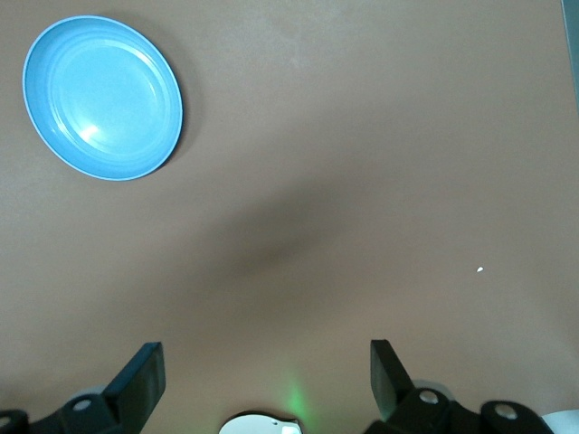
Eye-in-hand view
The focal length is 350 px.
Q: Compute the depth of the sky blue plate @ <102, 99> in camera coordinates. Give it in centimeters. Round it.
A: In this image, the depth of the sky blue plate @ <102, 99> is roughly 45 centimeters.
Q: Need to know the nearer one: the spot at <488, 306> or the spot at <307, 160>.
A: Comparing how far the spot at <488, 306> and the spot at <307, 160> are from the camera, the nearer is the spot at <307, 160>.
Q: Is it the spot at <284, 51> or the spot at <553, 409> that's closer to the camera?
A: Of the spot at <284, 51> and the spot at <553, 409>, the lower depth value goes to the spot at <284, 51>.
Q: In this picture, how far from the camera is the spot at <335, 179> in centimeters? Round it.
A: The camera depth at the spot at <335, 179> is 49 centimeters.
Q: what is distance of the spot at <370, 80> to the camera
Give it in centimeters. Round it.
A: Along the camera's viewing axis, the spot at <370, 80> is 45 centimeters out.
Q: If I drew a straight line from the spot at <553, 409> to the sky blue plate @ <102, 99>, how long would it be in centimeters? Round it.
A: The vector from the spot at <553, 409> to the sky blue plate @ <102, 99> has a length of 92 centimeters.
